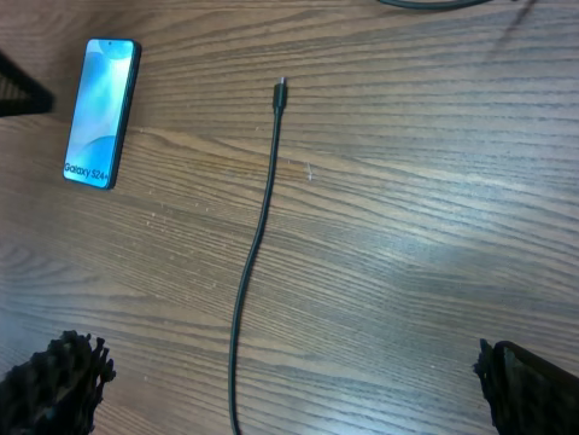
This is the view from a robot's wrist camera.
(1) Q: distance between pixel [428, 307] and pixel [568, 70]?
(a) 19 cm
(b) 86 cm
(c) 185 cm
(d) 40 cm
Solution: (a) 19 cm
(2) Which is closer: pixel [568, 70], pixel [228, 77]?
(a) pixel [568, 70]
(b) pixel [228, 77]
Solution: (a) pixel [568, 70]
(3) Estimate the distance between the camera and pixel [484, 347].
(a) 51 cm
(b) 103 cm
(c) 26 cm
Solution: (c) 26 cm
